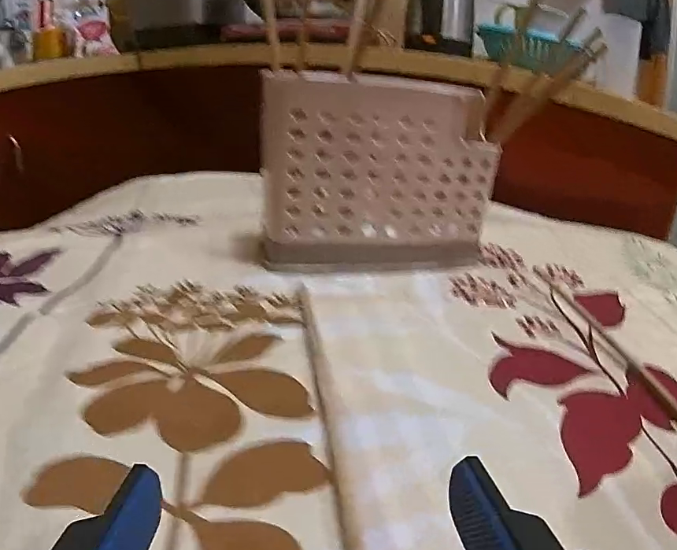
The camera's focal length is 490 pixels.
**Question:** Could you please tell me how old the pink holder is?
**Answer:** I'm sorry, but the holder's age can't be told from the photo.

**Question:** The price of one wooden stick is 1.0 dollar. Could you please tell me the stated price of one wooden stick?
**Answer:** 1.0 dollar.

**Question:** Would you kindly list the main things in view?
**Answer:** A perforated holder, wooden sticks, a floral tablecloth, a counter and gripper fingers.

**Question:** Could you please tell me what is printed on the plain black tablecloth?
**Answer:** The tablecloth is actually cream rather than plain black, and it is printed with flowers and leaves.

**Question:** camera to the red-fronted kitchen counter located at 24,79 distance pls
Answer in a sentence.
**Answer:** Relative to the camera, the red-fronted kitchen counter located at 24,79 sits at a depth of 26.0 inches.

